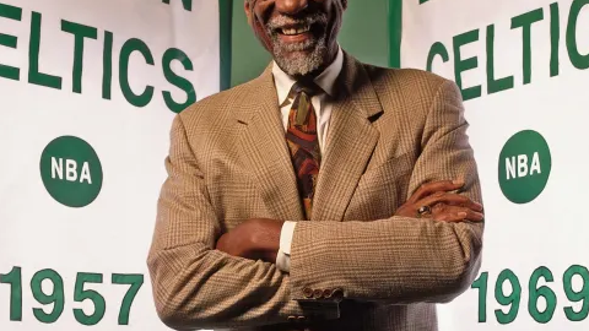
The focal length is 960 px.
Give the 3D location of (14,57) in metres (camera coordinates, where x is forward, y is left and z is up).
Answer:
(3.24, 0.94, 0.36)

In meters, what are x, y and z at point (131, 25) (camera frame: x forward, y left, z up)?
(3.62, 0.61, 0.53)

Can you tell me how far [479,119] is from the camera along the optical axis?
11.6ft

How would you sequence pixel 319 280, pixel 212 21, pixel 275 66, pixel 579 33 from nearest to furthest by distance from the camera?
pixel 319 280
pixel 275 66
pixel 579 33
pixel 212 21

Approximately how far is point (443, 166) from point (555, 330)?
1.43 meters

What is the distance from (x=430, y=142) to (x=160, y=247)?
615 mm

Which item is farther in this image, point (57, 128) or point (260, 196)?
point (57, 128)

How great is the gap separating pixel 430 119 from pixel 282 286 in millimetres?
496

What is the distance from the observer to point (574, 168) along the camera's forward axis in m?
3.14

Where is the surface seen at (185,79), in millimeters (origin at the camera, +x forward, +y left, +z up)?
(3769, 425, 339)

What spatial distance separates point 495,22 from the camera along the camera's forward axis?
11.5 ft

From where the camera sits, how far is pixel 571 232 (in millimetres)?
3146

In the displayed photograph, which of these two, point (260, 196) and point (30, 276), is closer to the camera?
point (260, 196)

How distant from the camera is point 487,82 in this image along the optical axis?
138 inches

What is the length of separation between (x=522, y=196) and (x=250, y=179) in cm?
158

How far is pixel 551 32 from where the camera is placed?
327 centimetres

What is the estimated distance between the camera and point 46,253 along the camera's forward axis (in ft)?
10.7

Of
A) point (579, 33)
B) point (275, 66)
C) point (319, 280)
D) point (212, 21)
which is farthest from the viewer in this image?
point (212, 21)

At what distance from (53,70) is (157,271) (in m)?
1.54

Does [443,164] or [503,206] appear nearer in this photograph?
[443,164]

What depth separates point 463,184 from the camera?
199cm

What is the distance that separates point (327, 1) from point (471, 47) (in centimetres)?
164

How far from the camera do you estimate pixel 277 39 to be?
6.78ft
